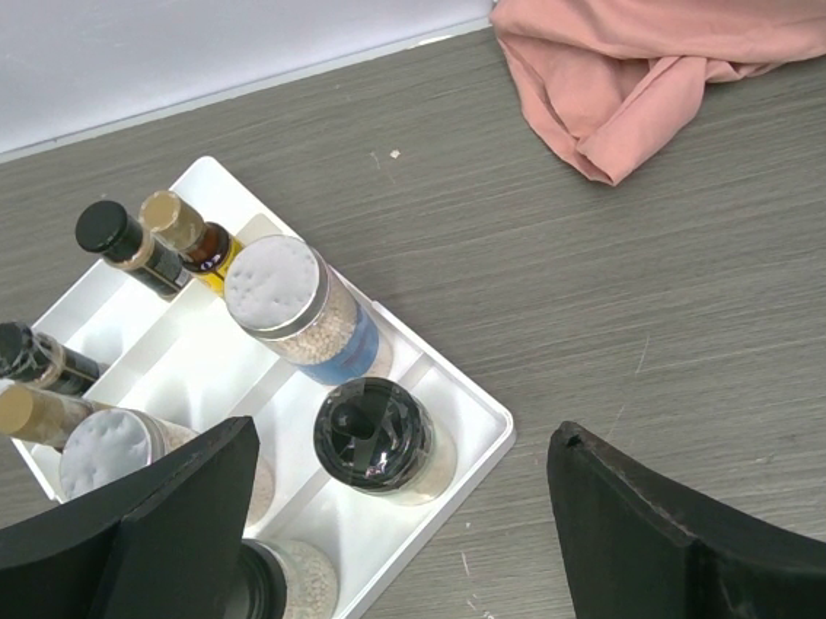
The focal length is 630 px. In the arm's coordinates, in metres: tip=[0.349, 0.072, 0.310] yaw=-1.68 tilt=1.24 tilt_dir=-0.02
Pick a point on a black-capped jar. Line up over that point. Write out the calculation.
Black-capped jar: pixel (383, 447)
Spot straight below the gripper: (512, 535)
Gap right in the picture ~ -0.054 m
Gap up in the picture ~ 0.036 m
Picture right, in the arm's axes = (cos(yaw), sin(yaw)) = (cos(-1.68), sin(-1.68)) = (-0.109, -0.994)
Picture up, in the arm's axes = (-sin(yaw), cos(yaw)) = (0.994, -0.109)
Move = gap right * picture right + gap up * picture up = -0.054 * (-0.109, -0.994) + 0.036 * (0.994, -0.109) = (0.042, 0.050) m
New position = tip + move = (0.349, 0.072) + (0.042, 0.050) = (0.391, 0.122) m
Length of the move = sqrt(0.042**2 + 0.050**2) = 0.065 m
Lined up to begin with (within 0.02 m)? 0.065 >= 0.02, so no
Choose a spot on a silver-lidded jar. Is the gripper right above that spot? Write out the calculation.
Silver-lidded jar: pixel (295, 306)
Spot straight below the gripper: (512, 535)
Gap right in the picture ~ -0.093 m
Gap up in the picture ~ 0.105 m
Picture right, in the arm's axes = (cos(yaw), sin(yaw)) = (cos(-1.68), sin(-1.68)) = (-0.109, -0.994)
Picture up, in the arm's axes = (-sin(yaw), cos(yaw)) = (0.994, -0.109)
Move = gap right * picture right + gap up * picture up = -0.093 * (-0.109, -0.994) + 0.105 * (0.994, -0.109) = (0.115, 0.081) m
New position = tip + move = (0.349, 0.072) + (0.115, 0.081) = (0.464, 0.153) m
Length of the move = sqrt(0.115**2 + 0.081**2) = 0.141 m
Lined up (within 0.02 m)? 0.141 >= 0.02, so no
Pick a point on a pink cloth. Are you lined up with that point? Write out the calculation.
Pink cloth: pixel (615, 58)
Spot straight below the gripper: (512, 535)
Gap right in the picture ~ 0.101 m
Gap up in the picture ~ 0.338 m
Picture right, in the arm's axes = (cos(yaw), sin(yaw)) = (cos(-1.68), sin(-1.68)) = (-0.109, -0.994)
Picture up, in the arm's axes = (-sin(yaw), cos(yaw)) = (0.994, -0.109)
Move = gap right * picture right + gap up * picture up = 0.101 * (-0.109, -0.994) + 0.338 * (0.994, -0.109) = (0.325, -0.137) m
New position = tip + move = (0.349, 0.072) + (0.325, -0.137) = (0.674, -0.065) m
Length of the move = sqrt(0.325**2 + (-0.137)**2) = 0.353 m
Lined up (within 0.02 m)? 0.353 >= 0.02, so no
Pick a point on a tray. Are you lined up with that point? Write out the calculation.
Tray: pixel (195, 375)
Spot straight below the gripper: (512, 535)
Gap right in the picture ~ -0.244 m
Gap up in the picture ~ 0.128 m
Picture right, in the arm's axes = (cos(yaw), sin(yaw)) = (cos(-1.68), sin(-1.68)) = (-0.109, -0.994)
Picture up, in the arm's axes = (-sin(yaw), cos(yaw)) = (0.994, -0.109)
Move = gap right * picture right + gap up * picture up = -0.244 * (-0.109, -0.994) + 0.128 * (0.994, -0.109) = (0.154, 0.229) m
New position = tip + move = (0.349, 0.072) + (0.154, 0.229) = (0.503, 0.301) m
Length of the move = sqrt(0.154**2 + 0.229**2) = 0.276 m
Lined up (within 0.02 m)? 0.276 >= 0.02, so no
